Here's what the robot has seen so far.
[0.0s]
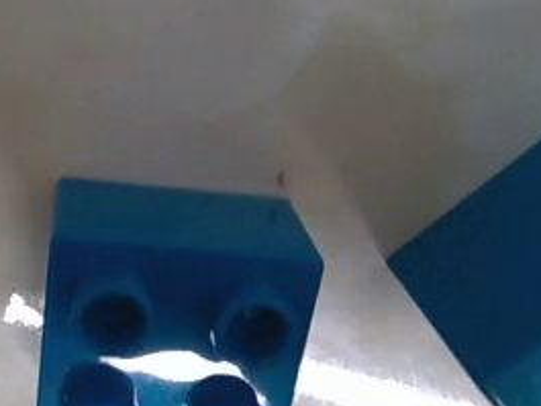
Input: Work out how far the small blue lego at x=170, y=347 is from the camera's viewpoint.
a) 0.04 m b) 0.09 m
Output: b) 0.09 m
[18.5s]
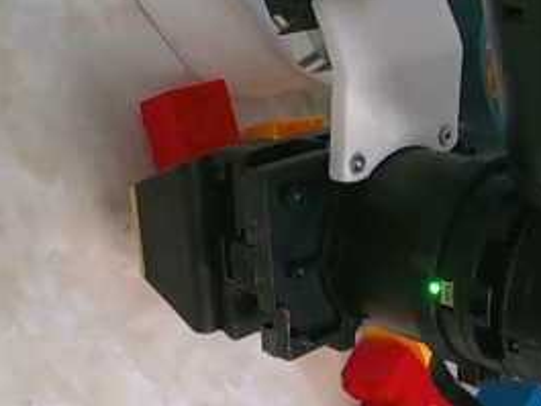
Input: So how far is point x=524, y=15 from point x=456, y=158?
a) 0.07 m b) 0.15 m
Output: a) 0.07 m
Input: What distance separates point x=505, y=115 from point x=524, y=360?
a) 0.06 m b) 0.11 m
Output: a) 0.06 m
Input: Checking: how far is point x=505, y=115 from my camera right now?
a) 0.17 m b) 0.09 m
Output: a) 0.17 m
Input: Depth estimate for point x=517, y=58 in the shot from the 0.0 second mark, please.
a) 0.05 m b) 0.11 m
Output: b) 0.11 m
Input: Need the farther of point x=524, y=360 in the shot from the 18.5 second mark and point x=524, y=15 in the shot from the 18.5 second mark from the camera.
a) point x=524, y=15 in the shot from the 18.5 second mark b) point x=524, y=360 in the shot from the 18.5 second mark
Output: b) point x=524, y=360 in the shot from the 18.5 second mark
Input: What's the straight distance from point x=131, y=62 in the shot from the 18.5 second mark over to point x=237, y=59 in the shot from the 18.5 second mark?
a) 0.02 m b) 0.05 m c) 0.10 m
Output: b) 0.05 m
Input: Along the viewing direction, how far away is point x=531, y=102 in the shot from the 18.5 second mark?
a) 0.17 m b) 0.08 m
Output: a) 0.17 m
